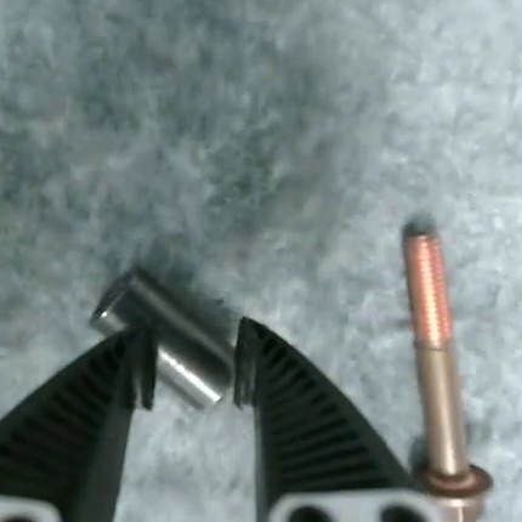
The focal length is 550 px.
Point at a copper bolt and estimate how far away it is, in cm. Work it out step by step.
Pixel: (436, 358)
Edge pixels: (404, 227), (459, 494)
Span in the image = sqrt((459 - 404)^2 + (494 - 227)^2) = 273 px
Actual span: about 6.8 cm
Distance from the camera = focal length * actual span / span in the image = 550 * 6.8 / 273 = 13.7 cm
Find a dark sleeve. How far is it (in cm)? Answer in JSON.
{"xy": [162, 330], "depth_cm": 12.3}
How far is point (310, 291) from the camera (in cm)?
13.9
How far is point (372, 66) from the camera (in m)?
0.136
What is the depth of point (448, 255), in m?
0.144
